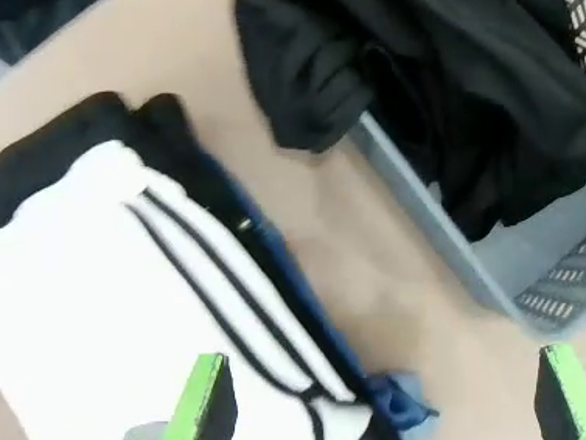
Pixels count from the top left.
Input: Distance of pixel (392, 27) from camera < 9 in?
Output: no
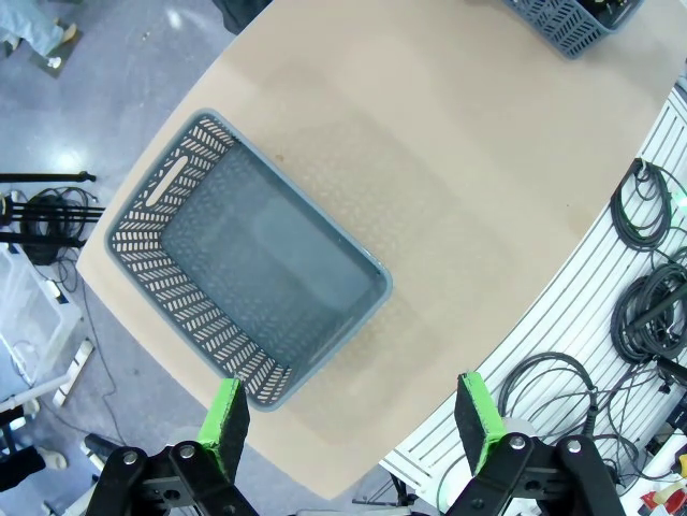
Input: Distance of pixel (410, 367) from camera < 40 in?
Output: yes
